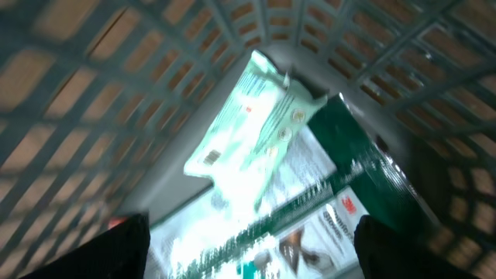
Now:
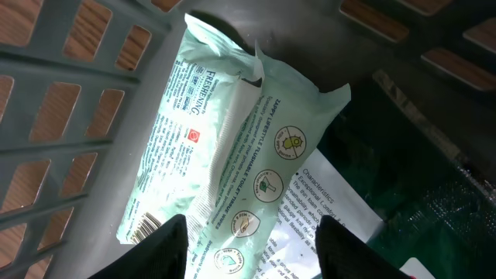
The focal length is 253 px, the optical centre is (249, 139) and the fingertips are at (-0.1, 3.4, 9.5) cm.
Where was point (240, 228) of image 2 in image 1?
[269, 153]
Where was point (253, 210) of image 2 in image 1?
[276, 144]
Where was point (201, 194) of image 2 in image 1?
[250, 137]
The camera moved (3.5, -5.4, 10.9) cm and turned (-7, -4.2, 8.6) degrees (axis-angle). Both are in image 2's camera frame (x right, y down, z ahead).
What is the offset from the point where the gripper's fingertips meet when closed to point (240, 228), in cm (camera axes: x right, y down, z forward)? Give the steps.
In image 1: (269, 153)
Lens distortion: small
Corrected for the turn = (269, 153) rotated by (7, 4.2, -8.6) degrees = (287, 118)
Shift in y = 118 − 228 = -110 px
Pixels from centre = 118 − 139 = -21 px
Depth = (focal length × move down − pixels from centre × move ahead) ÷ shift = (253 × (-5.4) − (-21) × 10.9) ÷ (-110) = (-1366.2 − (-228.9)) ÷ (-110) = -1137.3 ÷ (-110) = 10.3 cm
Right of the camera = (x − centre x) × depth ÷ focal length = (240 − 249) × 10.3 ÷ 253 = -0.4 cm
Down from the camera = (y − centre y) × depth ÷ focal length = (228 − 139) × 10.3 ÷ 253 = 3.6 cm
From the fingertips = (right, down, depth) − fingertips = (-0.4, 3.6, 10.3) − (-0.1, 3.4, 9.5) = (-0.3, 0.2, 0.8) cm
Between the fingers? maybe
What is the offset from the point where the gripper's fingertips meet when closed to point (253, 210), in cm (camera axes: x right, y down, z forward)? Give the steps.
In image 1: (276, 144)
Lens distortion: small
Corrected for the turn = (276, 144) rotated by (7, 4.2, -8.6) degrees = (293, 107)
Shift in y = 107 − 210 = -103 px
Pixels from centre = 107 − 139 = -32 px
Depth = (focal length × move down − pixels from centre × move ahead) ÷ shift = (253 × (-5.4) − (-32) × 10.9) ÷ (-103) = (-1366.2 − (-348.8)) ÷ (-103) = -1017.4 ÷ (-103) = 9.9 cm
Right of the camera = (x − centre x) × depth ÷ focal length = (253 − 249) × 9.9 ÷ 253 = 0.2 cm
Down from the camera = (y − centre y) × depth ÷ focal length = (210 − 139) × 9.9 ÷ 253 = 2.8 cm
From the fingertips = (right, down, depth) − fingertips = (0.2, 2.8, 9.9) − (-0.1, 3.4, 9.5) = (0.3, -0.6, 0.4) cm
Between the fingers? maybe
